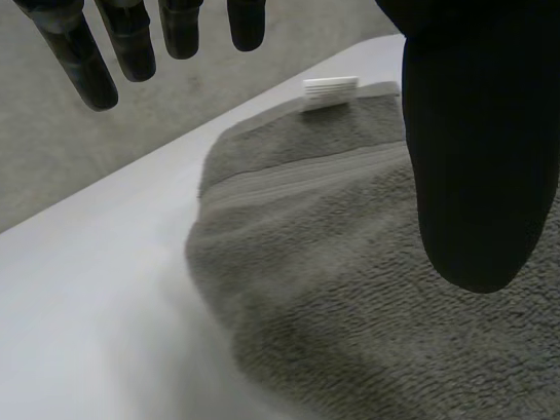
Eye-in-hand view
| label visible | yes |
| towel visible | yes |
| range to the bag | not in view |
| the surface at 66,407 camera distance | 239 mm |
